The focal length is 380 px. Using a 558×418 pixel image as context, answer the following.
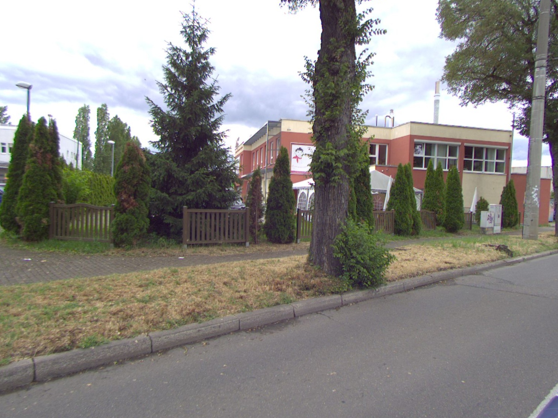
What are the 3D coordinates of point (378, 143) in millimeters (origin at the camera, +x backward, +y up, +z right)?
(-28994, 4837, 7547)

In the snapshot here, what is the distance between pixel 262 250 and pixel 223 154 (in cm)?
303

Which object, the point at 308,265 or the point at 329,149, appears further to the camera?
the point at 308,265

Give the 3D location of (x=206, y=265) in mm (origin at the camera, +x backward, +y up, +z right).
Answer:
(-6978, -1024, -1355)

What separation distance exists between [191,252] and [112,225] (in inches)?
83.0

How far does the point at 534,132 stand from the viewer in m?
16.3

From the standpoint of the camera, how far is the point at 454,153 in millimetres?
28594

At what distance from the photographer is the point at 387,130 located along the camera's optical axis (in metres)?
29.0

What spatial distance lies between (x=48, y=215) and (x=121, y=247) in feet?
7.98

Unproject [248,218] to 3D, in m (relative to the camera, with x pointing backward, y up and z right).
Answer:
(-10.89, -0.26, -0.89)

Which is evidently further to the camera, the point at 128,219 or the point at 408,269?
the point at 128,219

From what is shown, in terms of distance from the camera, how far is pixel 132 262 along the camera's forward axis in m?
8.00

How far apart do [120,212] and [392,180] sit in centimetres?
1237

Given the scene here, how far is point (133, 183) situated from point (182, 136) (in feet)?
9.56

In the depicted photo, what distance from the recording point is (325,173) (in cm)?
634

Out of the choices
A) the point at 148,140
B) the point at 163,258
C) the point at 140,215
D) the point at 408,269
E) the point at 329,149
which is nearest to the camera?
the point at 329,149

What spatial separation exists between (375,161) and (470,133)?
23.5 ft

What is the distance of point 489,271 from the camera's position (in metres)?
9.56

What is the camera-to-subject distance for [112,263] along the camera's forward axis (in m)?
7.76

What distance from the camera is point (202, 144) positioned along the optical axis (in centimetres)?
1210

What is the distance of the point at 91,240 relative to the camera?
381 inches

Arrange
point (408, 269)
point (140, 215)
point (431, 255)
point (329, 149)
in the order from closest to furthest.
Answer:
point (329, 149) → point (408, 269) → point (140, 215) → point (431, 255)

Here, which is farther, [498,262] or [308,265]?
[498,262]
